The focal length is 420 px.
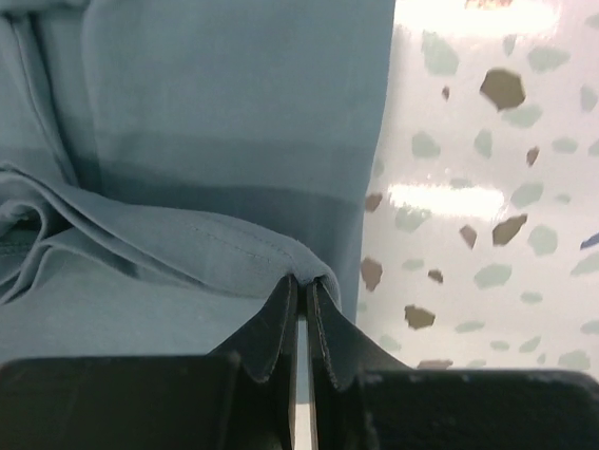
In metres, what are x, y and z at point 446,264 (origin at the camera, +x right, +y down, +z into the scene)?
(0.080, 0.021, 0.223)

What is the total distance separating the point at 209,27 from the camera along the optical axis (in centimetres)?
17.7

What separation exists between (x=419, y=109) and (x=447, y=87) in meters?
0.015

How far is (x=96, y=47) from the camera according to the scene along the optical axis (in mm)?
180

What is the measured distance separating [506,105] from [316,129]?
0.087m

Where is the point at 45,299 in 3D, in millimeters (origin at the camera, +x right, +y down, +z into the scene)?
(-118, 35, 191)

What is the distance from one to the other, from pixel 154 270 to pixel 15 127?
4.28 inches

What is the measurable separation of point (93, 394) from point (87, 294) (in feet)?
0.584

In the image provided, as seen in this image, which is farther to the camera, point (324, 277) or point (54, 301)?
point (54, 301)

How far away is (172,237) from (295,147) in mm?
70

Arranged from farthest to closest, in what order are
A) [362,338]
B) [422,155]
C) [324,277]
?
[422,155], [324,277], [362,338]

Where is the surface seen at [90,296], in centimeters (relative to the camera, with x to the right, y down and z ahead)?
(-9.6, 3.3, 19.0)

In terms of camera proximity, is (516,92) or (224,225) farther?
(516,92)

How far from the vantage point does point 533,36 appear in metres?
0.176

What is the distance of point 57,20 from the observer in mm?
180

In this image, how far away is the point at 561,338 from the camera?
0.774ft

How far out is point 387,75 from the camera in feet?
0.593

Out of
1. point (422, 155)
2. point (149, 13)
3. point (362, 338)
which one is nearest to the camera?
point (362, 338)

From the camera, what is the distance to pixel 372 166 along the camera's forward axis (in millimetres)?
202

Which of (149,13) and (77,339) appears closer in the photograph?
(149,13)

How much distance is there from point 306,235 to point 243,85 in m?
0.074

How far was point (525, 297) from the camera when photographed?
22.7 centimetres

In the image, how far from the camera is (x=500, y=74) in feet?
0.601
